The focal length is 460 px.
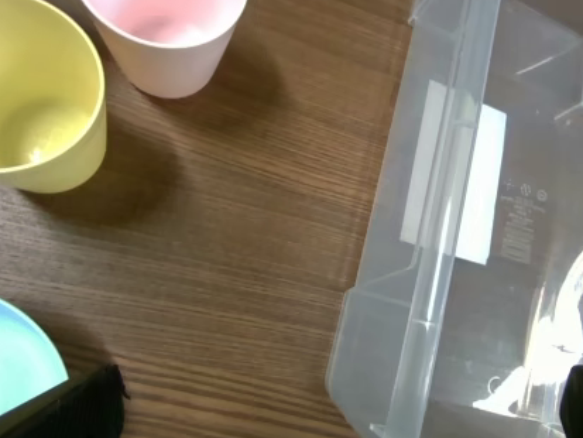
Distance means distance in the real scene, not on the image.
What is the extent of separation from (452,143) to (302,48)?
0.171 metres

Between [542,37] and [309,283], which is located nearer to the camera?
[309,283]

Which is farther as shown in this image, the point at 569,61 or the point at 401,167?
the point at 569,61

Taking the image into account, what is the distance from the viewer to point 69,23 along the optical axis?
0.647ft

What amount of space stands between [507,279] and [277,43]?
23.3cm

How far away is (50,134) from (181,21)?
102 millimetres

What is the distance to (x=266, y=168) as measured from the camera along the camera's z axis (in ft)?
0.969

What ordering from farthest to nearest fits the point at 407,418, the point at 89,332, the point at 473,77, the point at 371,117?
1. the point at 371,117
2. the point at 89,332
3. the point at 473,77
4. the point at 407,418

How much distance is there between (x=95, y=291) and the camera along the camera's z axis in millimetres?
263

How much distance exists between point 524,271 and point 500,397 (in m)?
0.092

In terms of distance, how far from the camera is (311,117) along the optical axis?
0.308 m

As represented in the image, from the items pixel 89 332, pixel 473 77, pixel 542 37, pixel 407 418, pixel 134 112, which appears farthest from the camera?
pixel 542 37

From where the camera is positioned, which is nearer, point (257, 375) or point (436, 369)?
point (257, 375)

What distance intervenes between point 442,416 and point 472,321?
67mm

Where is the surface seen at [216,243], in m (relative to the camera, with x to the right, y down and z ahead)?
(-0.043, 0.015, 0.281)

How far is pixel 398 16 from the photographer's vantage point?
337 millimetres

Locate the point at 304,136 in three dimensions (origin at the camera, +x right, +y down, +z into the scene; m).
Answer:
(0.009, -0.054, 0.304)

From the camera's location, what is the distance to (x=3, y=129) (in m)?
0.261

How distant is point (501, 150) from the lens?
0.334 meters

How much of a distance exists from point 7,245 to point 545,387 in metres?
0.355

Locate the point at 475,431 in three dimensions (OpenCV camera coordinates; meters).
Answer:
(0.125, 0.145, 0.296)

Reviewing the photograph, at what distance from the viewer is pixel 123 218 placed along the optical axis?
272 mm

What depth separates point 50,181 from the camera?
0.723ft
